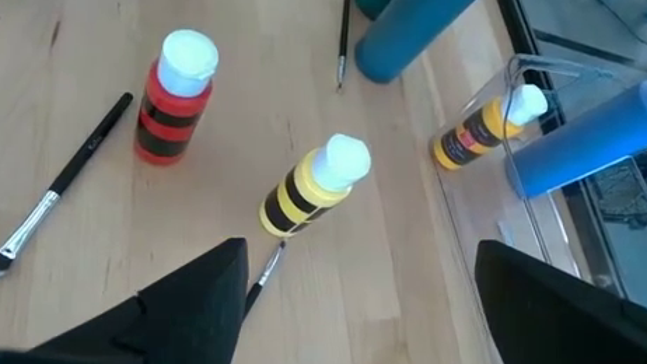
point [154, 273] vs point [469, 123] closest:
Point [154, 273]
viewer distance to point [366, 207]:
35.9 cm
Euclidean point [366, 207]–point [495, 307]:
26.3 cm
